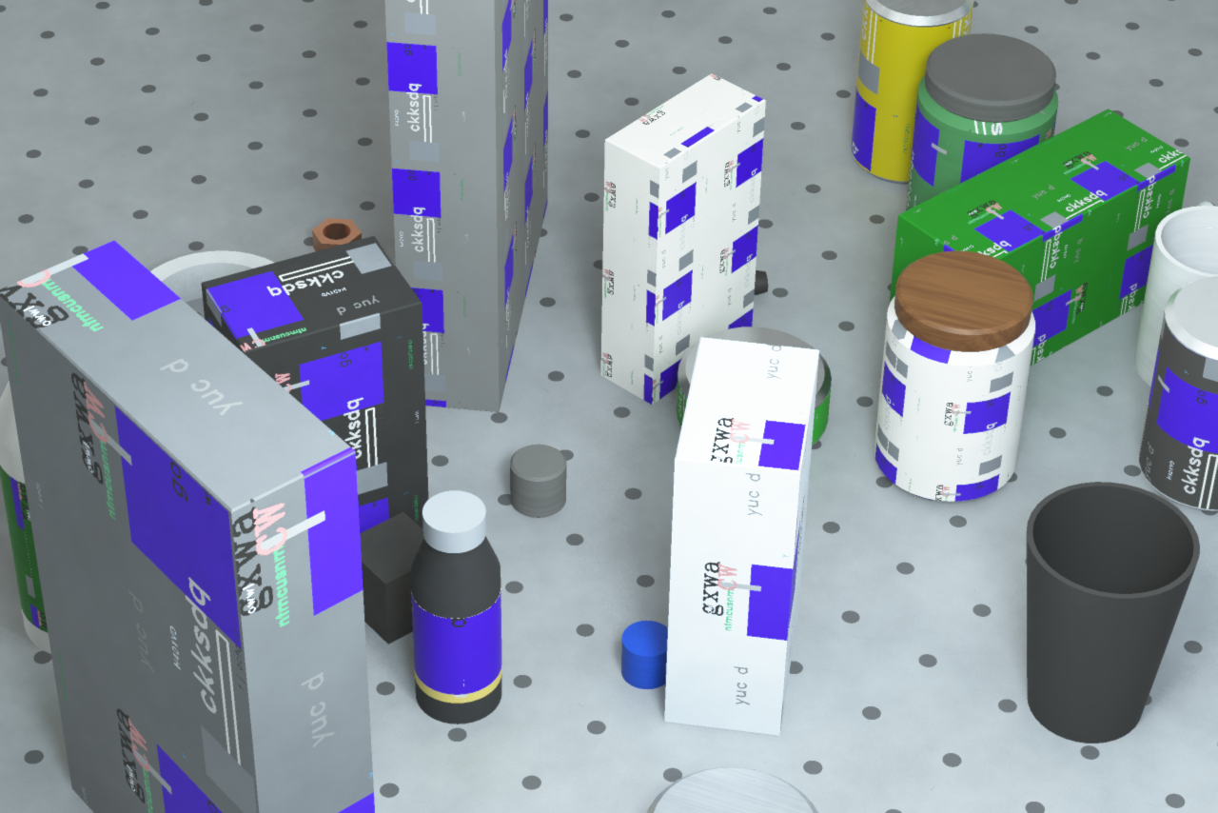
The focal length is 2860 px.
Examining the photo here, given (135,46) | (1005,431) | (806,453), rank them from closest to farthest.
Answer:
(806,453) < (1005,431) < (135,46)

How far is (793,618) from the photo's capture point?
4.652 feet

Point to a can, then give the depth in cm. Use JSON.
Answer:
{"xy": [897, 77], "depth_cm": 172.4}

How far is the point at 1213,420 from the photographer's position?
150.3cm

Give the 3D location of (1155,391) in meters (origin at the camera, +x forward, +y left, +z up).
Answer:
(1.529, -0.292, 0.008)

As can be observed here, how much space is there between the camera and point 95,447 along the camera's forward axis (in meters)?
1.168

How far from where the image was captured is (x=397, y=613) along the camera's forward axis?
145.0 cm

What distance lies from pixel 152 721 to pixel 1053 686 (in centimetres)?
44.1

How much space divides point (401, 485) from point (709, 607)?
7.66 inches

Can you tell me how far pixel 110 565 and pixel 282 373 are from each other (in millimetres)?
203

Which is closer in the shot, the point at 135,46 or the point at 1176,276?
the point at 1176,276

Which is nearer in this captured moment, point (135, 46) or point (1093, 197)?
point (1093, 197)

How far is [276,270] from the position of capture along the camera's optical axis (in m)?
1.418

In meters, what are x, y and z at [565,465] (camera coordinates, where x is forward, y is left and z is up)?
(1.526, 0.023, -0.032)

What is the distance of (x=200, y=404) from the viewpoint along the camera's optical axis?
3.709 ft

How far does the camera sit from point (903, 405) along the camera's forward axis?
4.971 ft

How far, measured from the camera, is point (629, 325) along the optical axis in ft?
5.204

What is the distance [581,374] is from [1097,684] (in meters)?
0.385

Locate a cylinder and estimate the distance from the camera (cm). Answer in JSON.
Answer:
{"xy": [644, 654], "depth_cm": 142.3}
